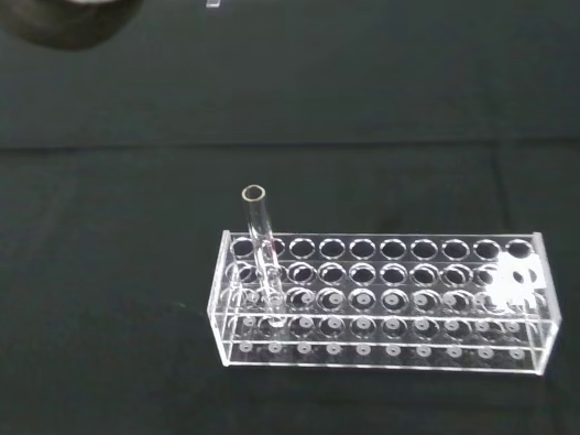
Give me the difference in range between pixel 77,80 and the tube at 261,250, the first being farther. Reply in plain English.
Along the depth axis, pixel 77,80 lies beyond the tube at 261,250 by 347 millimetres.
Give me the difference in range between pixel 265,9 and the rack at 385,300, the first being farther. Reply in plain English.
Along the depth axis, pixel 265,9 lies beyond the rack at 385,300 by 400 millimetres.
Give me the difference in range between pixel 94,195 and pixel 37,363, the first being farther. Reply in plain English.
Along the depth axis, pixel 94,195 lies beyond pixel 37,363 by 132 millimetres.
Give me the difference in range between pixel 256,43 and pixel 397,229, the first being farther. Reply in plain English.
Along the depth axis, pixel 256,43 lies beyond pixel 397,229 by 237 millimetres.
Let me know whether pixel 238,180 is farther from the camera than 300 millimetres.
yes
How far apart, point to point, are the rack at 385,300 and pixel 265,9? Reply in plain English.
Measured in 3D, the distance from the rack at 385,300 to pixel 265,9 is 541 millimetres.
